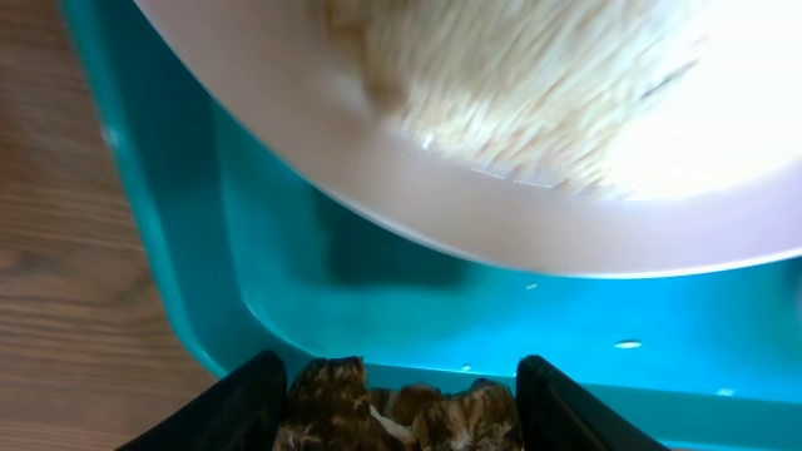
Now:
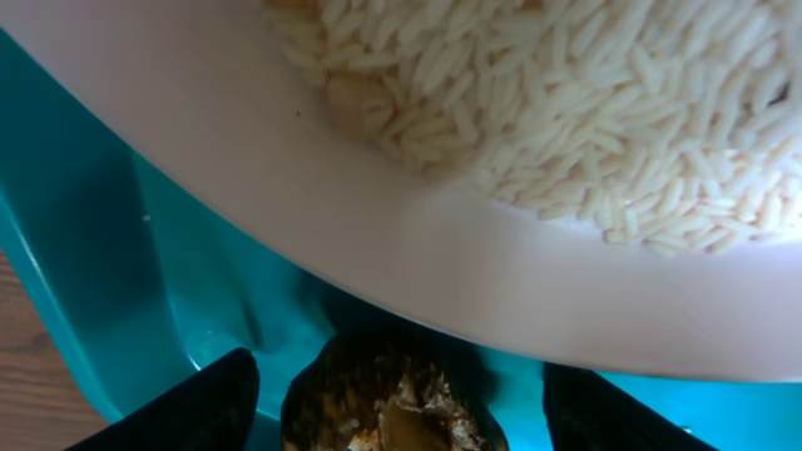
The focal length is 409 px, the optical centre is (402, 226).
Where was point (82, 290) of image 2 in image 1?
[179, 240]
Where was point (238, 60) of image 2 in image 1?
[305, 67]
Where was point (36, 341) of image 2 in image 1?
[119, 295]
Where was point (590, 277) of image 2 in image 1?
[549, 209]
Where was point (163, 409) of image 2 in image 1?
on the gripper
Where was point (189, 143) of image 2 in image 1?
[281, 124]
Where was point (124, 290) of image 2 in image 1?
[204, 241]
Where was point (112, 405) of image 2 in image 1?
[194, 334]
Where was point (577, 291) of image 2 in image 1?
[540, 219]
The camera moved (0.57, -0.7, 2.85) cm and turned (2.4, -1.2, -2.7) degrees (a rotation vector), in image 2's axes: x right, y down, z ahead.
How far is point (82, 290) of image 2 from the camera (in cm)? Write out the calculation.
Same point in image 1: (179, 240)
Lens distortion: small
With the camera's turn undone = (179, 240) rotated by (-2.4, 1.2, 2.7) degrees = (189, 247)
Shift in x = 189 − 82 = 107 px
Pixels from centre = 189 − 402 = -213 px
Depth = (focal length × move right − pixels from centre × move ahead) / shift = (409 × 0.57 − (-213) × 2.85) / 107 = (233.13 − (-607.05)) / 107 = 840.18 / 107 = 7.9 cm
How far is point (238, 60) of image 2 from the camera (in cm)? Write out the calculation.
Same point in image 1: (305, 67)
Lens distortion: small
With the camera's turn undone = (305, 67) rotated by (-2.4, 1.2, 2.7) degrees = (322, 83)
Shift in x = 322 − 238 = 84 px
Pixels from centre = 322 − 402 = -80 px
Depth = (focal length × move right − pixels from centre × move ahead) / shift = (409 × 0.57 − (-80) × 2.85) / 84 = (233.13 − (-228)) / 84 = 461.13 / 84 = 5.5 cm
